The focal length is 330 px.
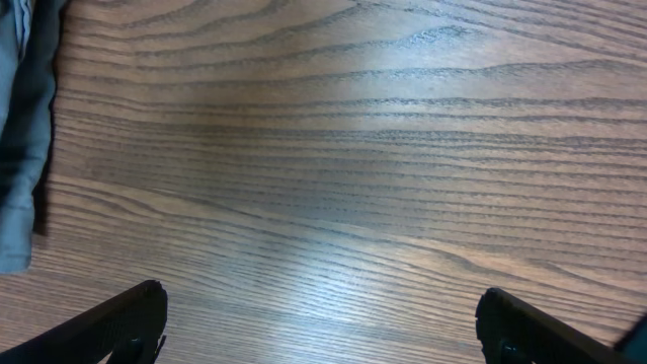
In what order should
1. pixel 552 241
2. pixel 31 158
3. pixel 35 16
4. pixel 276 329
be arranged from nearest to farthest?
1. pixel 35 16
2. pixel 31 158
3. pixel 552 241
4. pixel 276 329

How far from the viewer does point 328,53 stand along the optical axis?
170mm

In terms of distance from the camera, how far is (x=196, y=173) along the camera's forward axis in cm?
19.2

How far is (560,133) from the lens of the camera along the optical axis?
18.1cm

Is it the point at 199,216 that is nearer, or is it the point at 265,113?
the point at 265,113

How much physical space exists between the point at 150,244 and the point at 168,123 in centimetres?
8.1

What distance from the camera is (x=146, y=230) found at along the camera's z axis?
0.205 meters

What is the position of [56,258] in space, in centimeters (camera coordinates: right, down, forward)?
(-17.5, 5.0, 21.3)

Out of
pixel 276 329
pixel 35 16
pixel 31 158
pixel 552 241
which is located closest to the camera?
pixel 35 16

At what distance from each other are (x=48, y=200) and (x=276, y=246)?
0.143 metres

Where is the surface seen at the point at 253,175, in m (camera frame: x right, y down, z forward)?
(-0.041, -0.004, 0.192)

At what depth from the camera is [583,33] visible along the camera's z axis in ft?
0.540

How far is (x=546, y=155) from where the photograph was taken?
185mm

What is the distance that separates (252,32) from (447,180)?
5.27 inches

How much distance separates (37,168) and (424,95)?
21.6cm

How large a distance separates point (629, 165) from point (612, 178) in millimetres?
11

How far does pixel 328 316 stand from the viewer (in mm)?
224

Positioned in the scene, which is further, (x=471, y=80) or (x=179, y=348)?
(x=179, y=348)

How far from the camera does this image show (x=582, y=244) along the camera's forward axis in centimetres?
20.3

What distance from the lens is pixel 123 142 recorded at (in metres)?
0.187

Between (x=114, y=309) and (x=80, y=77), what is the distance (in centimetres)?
15.7

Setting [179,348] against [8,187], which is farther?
[179,348]

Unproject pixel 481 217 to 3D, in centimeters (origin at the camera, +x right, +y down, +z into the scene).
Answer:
(9.6, 2.2, 19.8)
